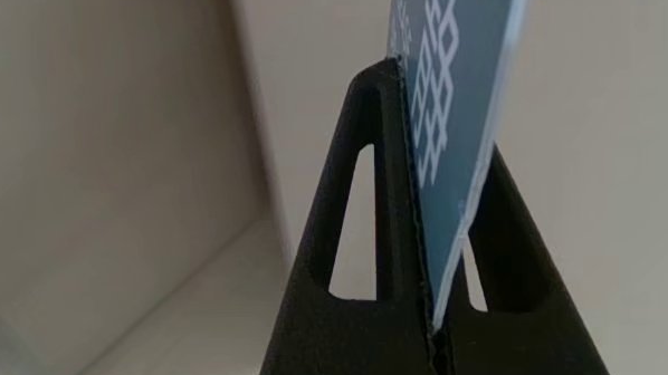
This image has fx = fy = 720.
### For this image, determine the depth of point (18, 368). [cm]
110.0 cm

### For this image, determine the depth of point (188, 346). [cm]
108.3 cm

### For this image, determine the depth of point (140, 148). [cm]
92.4 cm

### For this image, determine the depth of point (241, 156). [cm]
110.1 cm

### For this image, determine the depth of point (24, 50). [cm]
72.6 cm

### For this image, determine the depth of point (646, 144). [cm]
35.6 cm

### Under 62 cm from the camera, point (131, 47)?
No

